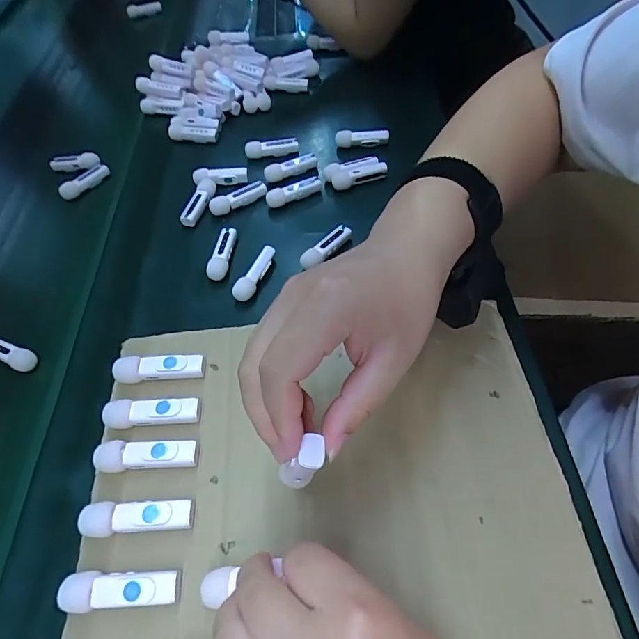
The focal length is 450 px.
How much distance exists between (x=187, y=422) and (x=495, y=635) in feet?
0.718

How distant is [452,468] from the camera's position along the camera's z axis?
280 millimetres

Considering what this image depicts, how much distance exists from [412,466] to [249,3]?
906 millimetres

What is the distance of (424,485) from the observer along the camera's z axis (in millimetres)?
275

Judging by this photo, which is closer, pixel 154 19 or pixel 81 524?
pixel 81 524

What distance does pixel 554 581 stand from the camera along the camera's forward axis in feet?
0.803

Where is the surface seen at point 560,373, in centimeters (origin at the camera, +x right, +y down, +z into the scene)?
(29.7, 6.6, 54.9)

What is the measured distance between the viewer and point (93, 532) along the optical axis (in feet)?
0.864

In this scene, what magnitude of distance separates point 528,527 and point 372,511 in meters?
0.091

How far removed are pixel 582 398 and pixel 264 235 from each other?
1.165 ft

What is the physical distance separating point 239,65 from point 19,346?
477mm

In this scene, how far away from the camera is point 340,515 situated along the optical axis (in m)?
0.269

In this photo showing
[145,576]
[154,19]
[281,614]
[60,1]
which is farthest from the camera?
[60,1]

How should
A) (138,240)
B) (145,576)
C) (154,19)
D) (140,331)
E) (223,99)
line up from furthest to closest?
(154,19), (223,99), (138,240), (140,331), (145,576)

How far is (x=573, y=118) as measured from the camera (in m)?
0.291

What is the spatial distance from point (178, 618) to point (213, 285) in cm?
28.1

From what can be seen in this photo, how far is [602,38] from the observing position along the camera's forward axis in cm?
27.1

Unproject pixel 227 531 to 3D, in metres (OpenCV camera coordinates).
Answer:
(-0.056, 0.129, 0.271)

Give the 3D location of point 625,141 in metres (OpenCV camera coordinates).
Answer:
(0.186, -0.108, 0.270)

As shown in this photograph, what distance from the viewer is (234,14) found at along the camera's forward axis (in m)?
0.895

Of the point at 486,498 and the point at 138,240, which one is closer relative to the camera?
the point at 486,498

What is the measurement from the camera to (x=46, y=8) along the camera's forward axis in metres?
1.114

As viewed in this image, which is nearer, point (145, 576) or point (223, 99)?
point (145, 576)
